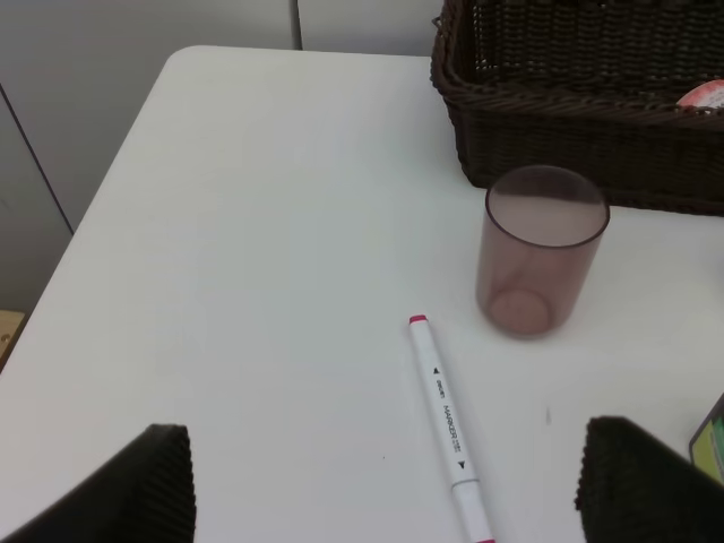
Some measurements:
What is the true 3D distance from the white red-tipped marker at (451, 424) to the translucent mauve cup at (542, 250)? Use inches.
roughly 4.0 inches
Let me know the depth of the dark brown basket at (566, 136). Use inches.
roughly 17.0 inches
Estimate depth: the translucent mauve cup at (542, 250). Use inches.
roughly 13.4 inches
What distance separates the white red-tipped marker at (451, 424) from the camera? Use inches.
roughly 14.1 inches
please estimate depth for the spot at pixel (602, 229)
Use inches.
roughly 13.3 inches
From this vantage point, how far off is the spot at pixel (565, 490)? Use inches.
roughly 13.6 inches
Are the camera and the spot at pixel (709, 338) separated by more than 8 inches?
yes
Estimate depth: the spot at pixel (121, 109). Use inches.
roughly 28.7 inches
